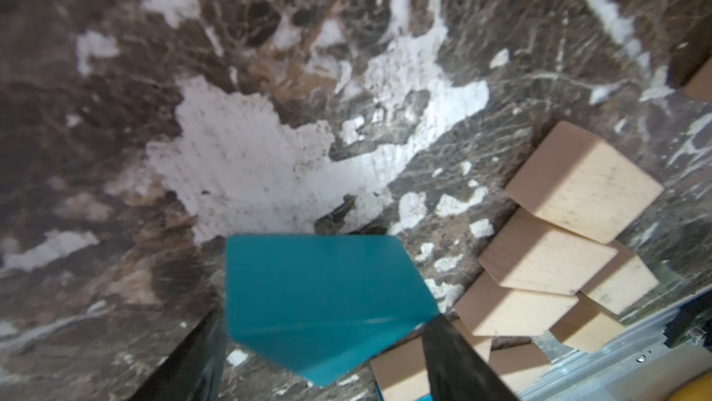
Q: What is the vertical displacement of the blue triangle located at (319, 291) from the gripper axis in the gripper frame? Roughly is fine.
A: 3 cm up.
